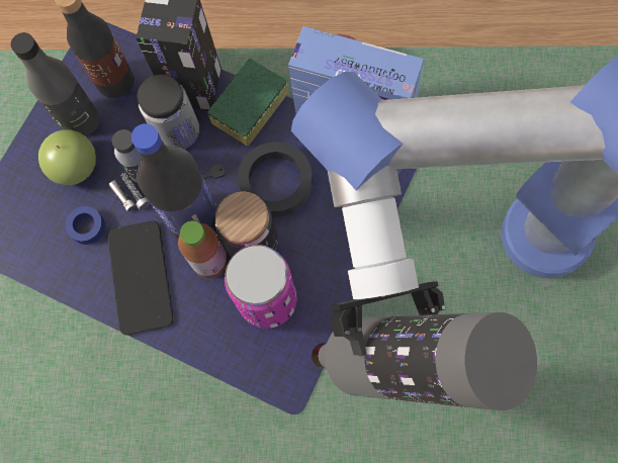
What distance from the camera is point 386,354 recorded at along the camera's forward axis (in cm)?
82.4

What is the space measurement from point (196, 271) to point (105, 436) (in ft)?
0.832

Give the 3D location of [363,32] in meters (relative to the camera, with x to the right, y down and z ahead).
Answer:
(0.147, -0.536, 2.223)

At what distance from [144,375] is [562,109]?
2.185 ft

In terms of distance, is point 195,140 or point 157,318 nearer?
point 157,318

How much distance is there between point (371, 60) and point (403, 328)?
37.0 centimetres

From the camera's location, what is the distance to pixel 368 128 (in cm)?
83.5

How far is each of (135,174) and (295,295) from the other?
29.2 centimetres

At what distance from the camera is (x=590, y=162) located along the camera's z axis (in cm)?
84.4

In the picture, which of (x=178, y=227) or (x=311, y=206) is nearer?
(x=178, y=227)

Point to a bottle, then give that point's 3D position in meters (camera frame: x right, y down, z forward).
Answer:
(56, 87), at (-0.340, -0.194, 1.106)

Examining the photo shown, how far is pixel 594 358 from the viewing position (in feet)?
3.654

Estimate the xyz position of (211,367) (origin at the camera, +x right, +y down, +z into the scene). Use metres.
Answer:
(-0.134, 0.187, 1.134)

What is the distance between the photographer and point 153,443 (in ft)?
3.642

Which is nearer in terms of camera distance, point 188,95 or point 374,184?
point 374,184

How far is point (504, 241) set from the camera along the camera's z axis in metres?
1.150

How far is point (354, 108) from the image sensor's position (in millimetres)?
843

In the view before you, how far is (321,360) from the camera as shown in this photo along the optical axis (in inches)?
38.79

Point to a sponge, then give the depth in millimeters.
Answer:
[248,101], 1207 millimeters
